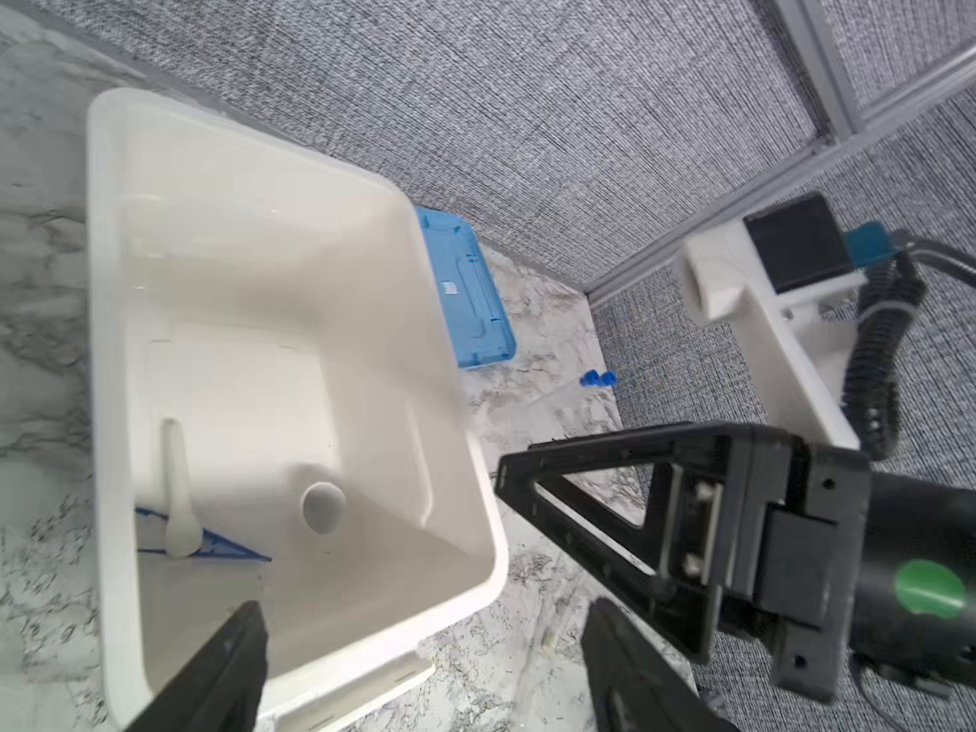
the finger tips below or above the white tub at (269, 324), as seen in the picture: Below.
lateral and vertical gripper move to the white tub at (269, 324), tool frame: Left 6.1 inches, then down 3.2 inches.
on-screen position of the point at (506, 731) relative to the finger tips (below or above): Below.
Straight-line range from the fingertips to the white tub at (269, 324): 16.3 inches.
